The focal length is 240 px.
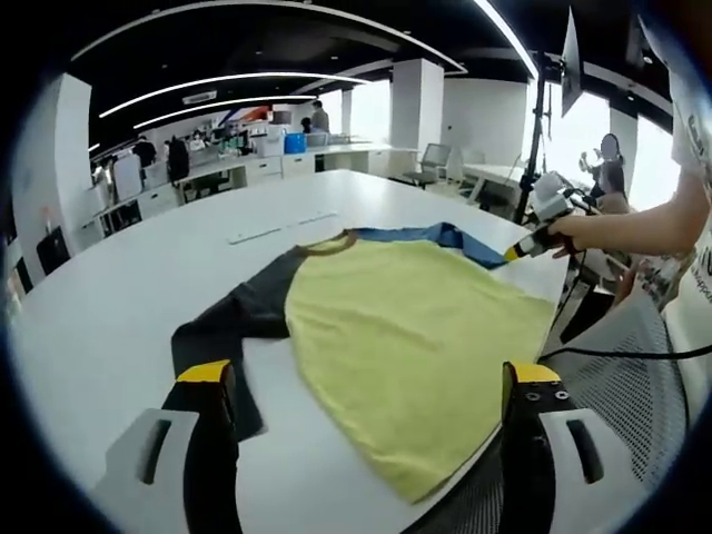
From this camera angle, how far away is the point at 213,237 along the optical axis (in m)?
0.510

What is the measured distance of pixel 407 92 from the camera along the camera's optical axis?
3636mm

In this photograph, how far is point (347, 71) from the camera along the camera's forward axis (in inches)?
177.75

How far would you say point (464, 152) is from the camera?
7.850 feet

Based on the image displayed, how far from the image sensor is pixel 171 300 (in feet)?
0.991

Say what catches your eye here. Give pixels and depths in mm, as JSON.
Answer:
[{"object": "dark sleeve", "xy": [223, 334], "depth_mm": 259}]

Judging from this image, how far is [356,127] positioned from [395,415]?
6.726 metres

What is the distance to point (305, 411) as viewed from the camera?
0.628ft

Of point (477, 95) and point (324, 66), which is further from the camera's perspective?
point (324, 66)

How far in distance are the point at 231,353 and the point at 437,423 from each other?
241 mm

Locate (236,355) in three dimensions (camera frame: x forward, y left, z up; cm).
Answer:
(23.7, 15.6, -10.9)

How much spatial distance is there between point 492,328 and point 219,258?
0.508 m

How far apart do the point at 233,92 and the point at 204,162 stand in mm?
4044

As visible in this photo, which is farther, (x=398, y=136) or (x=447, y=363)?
(x=398, y=136)

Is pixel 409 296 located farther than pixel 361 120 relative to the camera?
No

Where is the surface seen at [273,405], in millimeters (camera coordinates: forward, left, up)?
(192, 93, -140)

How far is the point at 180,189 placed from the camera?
1.659m

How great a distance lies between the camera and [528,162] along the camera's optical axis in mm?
745
